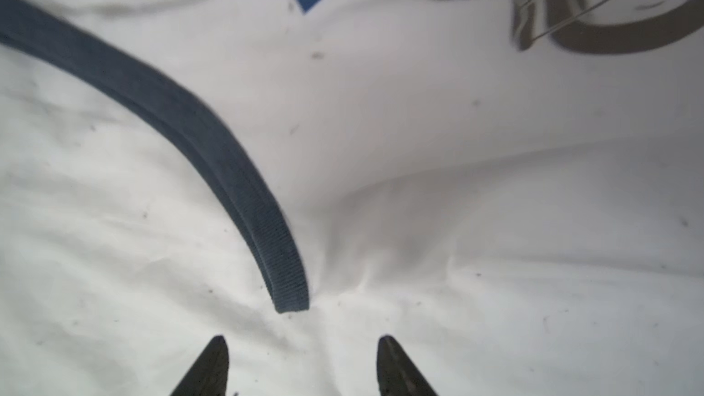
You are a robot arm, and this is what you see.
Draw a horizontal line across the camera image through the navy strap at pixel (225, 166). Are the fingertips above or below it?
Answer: below
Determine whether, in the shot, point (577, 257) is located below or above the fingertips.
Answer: above
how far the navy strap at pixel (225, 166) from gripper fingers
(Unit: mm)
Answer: 81 millimeters
